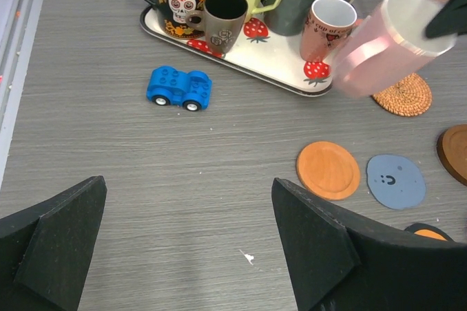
Which way to the white strawberry-print tray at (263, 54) from the tool tip, left or right? Right.
Which way to the pink cup from the tool tip, left or right? Right.
Which way to the small blue toy car from the tool tip, left or right? Left.
Along the gripper's forward direction, how far do the fingertips have left to the small blue toy car? Use m. A rough figure will do. About 0.27 meters.
